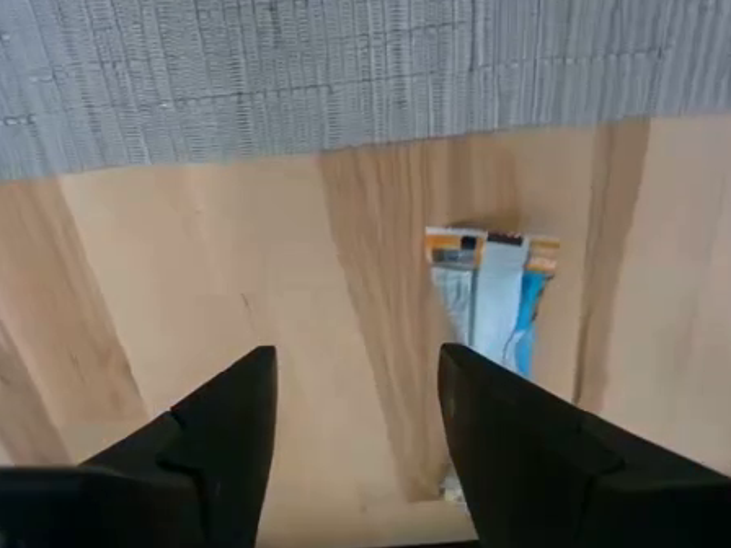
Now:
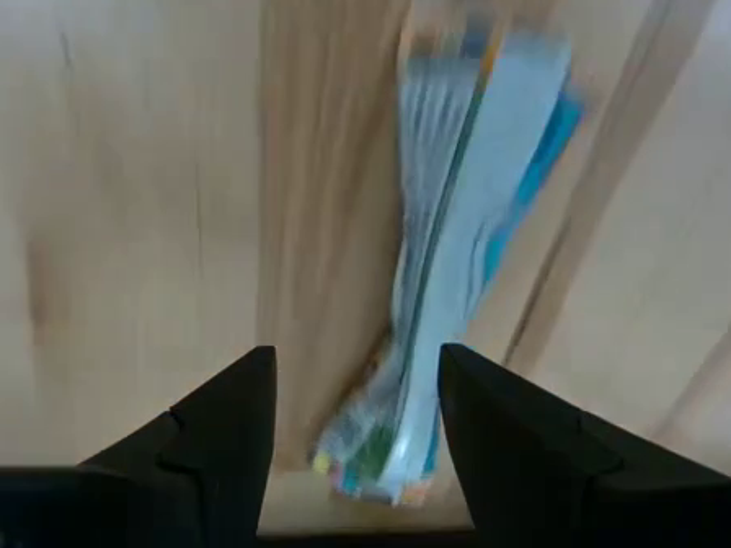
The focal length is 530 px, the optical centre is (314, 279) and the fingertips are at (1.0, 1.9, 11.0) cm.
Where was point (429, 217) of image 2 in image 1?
[465, 333]
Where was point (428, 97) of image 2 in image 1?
[451, 278]
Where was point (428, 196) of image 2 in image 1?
[461, 324]
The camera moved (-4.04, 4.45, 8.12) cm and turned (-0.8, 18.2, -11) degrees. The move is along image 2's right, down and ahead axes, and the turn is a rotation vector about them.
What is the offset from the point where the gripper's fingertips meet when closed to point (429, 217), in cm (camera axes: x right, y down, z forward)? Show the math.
In image 1: (465, 333)
Lens distortion: small
Corrected for the turn = (465, 333) rotated by (0.8, -18.2, 11) degrees = (282, 335)
Shift in x = 282 - 429 = -147 px
Pixels from centre = 282 - 314 = -32 px
Depth = (focal length · move right - pixels from centre · move ahead) / shift = (530 · (-4.04) - (-32) · 8.12) / (-147) = (-2141.2 - (-259.84)) / (-147) = -1881.36 / (-147) = 12.8 cm
Right of the camera = (x - centre x) · depth / focal length = (429 - 314) · 12.8 / 530 = 2.8 cm
Down from the camera = (y - centre y) · depth / focal length = (217 - 279) · 12.8 / 530 = -1.5 cm
From the fingertips = (right, down, depth) - fingertips = (2.8, -1.5, 12.8) - (1.0, 1.9, 11.0) = (1.8, -3.4, 1.8) cm
Would the fingertips close on that exact spot? no
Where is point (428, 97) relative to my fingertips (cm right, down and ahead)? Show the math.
In image 1: (451, 278)
Lens distortion: small
Corrected for the turn = (451, 278) rotated by (0.8, -18.2, 11) degrees = (279, 280)
Shift in y = 280 - 97 = 183 px
Pixels from centre = 280 - 279 = 1 px
Depth = (focal length · move down - pixels from centre · move ahead) / shift = (530 · 4.45 - 1 · 8.12) / 183 = (2358.5 - 8.12) / 183 = 2350.38 / 183 = 12.8 cm
Right of the camera = (x - centre x) · depth / focal length = (428 - 314) · 12.8 / 530 = 2.8 cm
Down from the camera = (y - centre y) · depth / focal length = (97 - 279) · 12.8 / 530 = -4.4 cm
From the fingertips = (right, down, depth) - fingertips = (2.8, -4.4, 12.8) - (1.0, 1.9, 11.0) = (1.8, -6.3, 1.8) cm
Would the fingertips close on that exact spot? no
